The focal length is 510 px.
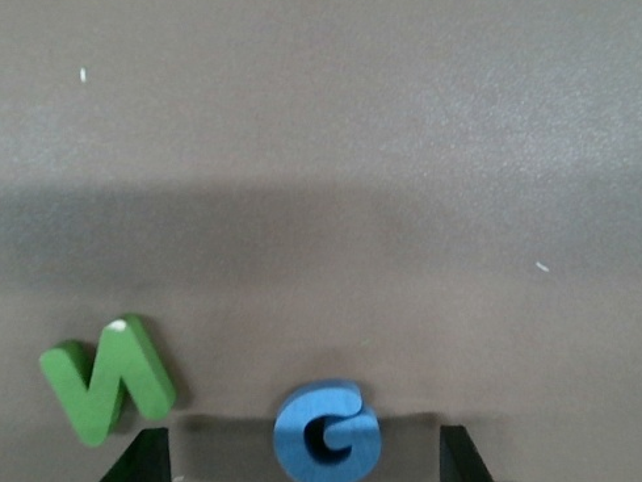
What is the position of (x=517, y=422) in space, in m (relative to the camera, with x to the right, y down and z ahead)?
(0.060, 0.055, 0.151)

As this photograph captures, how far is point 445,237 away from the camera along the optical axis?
146mm

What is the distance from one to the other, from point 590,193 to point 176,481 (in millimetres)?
152

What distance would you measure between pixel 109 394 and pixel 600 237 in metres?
0.15

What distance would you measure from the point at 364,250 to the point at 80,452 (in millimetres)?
108

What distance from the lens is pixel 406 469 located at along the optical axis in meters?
0.15

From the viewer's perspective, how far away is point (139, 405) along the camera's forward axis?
148 millimetres

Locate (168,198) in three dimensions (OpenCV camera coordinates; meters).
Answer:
(-0.044, -0.012, 0.148)

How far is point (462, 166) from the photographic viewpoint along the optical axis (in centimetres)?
14.4

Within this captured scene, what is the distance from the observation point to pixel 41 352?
6.07 inches

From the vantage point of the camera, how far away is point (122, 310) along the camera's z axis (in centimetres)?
15.2

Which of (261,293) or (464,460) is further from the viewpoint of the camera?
(261,293)

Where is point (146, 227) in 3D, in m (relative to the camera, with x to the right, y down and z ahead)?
(-0.051, -0.004, 0.149)

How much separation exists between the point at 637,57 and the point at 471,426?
11.7 cm

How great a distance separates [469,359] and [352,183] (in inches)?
2.47

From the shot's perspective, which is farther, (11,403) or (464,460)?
(11,403)

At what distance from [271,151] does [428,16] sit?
0.06 m

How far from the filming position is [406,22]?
141 mm

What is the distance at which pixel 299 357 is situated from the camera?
0.15 meters

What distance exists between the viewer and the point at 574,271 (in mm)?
146
